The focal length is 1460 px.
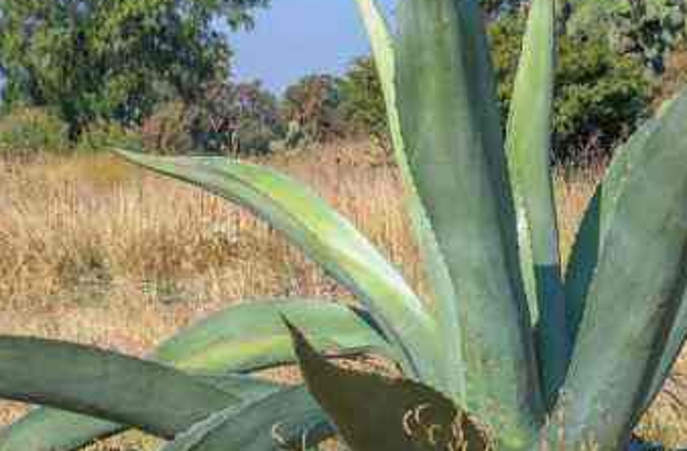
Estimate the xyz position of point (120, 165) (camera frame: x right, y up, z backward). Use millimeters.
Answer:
(-2469, 665, -16106)

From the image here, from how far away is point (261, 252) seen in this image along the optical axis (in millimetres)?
7780

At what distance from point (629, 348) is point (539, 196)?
392 millimetres

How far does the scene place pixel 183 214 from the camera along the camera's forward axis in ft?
27.8

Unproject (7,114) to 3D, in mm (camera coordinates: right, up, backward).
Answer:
(-8806, 2900, -37968)

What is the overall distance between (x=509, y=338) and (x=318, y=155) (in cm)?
1315

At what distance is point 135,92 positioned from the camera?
3861 centimetres

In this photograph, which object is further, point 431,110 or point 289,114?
point 289,114

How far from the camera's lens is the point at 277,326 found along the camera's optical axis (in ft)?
7.88

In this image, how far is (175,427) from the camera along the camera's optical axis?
6.64 ft

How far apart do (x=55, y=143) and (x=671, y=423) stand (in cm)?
2278

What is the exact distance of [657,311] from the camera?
197cm

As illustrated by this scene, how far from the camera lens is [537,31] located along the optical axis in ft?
7.81

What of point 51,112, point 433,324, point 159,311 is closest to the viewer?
point 433,324

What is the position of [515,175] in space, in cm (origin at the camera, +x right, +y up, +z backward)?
(28, 8, -235)

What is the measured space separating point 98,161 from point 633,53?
6125 millimetres

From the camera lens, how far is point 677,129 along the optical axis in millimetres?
1783

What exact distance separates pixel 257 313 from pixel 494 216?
0.63m

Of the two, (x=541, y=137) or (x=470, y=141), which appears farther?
(x=541, y=137)

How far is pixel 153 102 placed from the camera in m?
39.3

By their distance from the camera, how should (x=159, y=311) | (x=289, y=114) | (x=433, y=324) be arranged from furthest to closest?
(x=289, y=114) > (x=159, y=311) > (x=433, y=324)

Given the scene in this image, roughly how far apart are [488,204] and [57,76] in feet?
122
